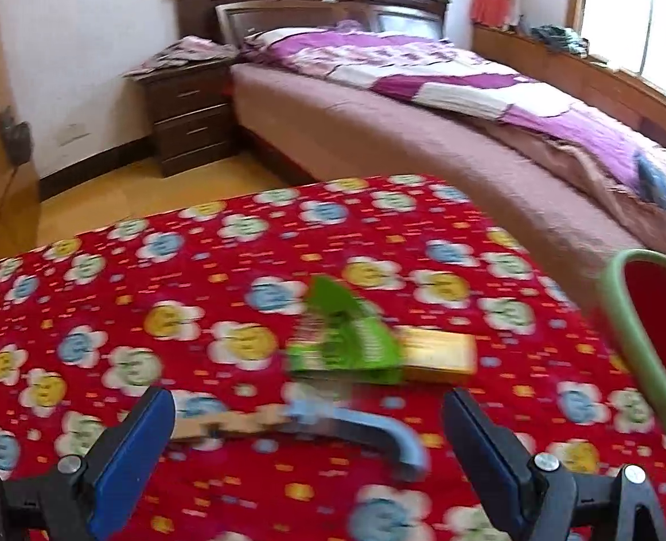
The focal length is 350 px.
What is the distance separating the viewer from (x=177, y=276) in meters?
0.251

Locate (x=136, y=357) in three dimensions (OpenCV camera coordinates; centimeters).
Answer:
(-12.4, 5.4, 19.4)

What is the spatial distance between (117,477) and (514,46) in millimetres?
3482

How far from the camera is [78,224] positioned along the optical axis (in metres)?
1.240

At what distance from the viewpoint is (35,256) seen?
0.258 meters

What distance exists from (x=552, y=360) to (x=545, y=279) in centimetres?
8.7

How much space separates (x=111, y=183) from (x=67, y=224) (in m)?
0.339

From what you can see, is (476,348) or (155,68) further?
(155,68)

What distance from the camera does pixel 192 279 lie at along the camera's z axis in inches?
9.74

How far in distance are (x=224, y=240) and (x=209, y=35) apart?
1789 millimetres

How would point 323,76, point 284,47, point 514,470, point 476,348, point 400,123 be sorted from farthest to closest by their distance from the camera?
point 284,47
point 323,76
point 400,123
point 476,348
point 514,470

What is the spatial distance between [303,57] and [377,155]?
73.5cm

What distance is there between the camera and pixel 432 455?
16.1 centimetres

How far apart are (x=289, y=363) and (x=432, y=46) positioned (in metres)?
2.247

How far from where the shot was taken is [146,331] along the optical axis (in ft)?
0.687

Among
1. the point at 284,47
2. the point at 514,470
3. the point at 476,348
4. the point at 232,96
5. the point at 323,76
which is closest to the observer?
the point at 514,470

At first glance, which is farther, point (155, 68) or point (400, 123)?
point (155, 68)

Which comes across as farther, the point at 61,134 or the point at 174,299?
the point at 61,134

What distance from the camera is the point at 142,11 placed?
1.193 m

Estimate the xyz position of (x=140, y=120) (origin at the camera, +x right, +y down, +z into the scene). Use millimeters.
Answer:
(-999, -812, 1544)

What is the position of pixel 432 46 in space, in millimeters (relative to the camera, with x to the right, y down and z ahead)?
(626, -1378, 1794)

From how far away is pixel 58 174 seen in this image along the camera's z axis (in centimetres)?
138.7

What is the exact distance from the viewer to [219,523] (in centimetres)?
12.9
